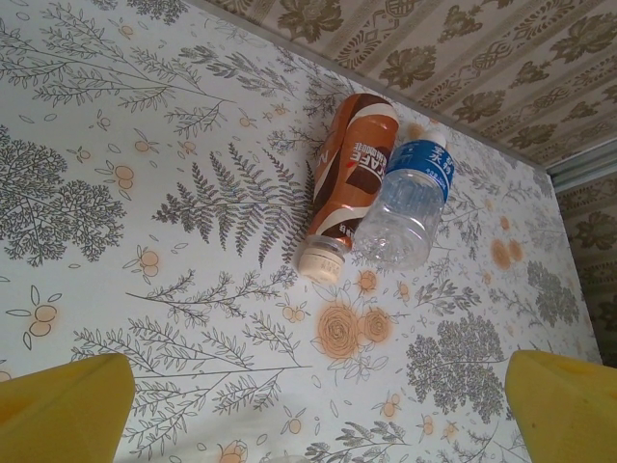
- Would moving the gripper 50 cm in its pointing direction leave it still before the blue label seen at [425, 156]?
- No.
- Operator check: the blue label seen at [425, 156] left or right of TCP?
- Right.
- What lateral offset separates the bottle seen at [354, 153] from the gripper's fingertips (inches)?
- Right by 1.2 in.
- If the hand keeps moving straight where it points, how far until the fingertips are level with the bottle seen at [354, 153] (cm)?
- 22.4 cm.
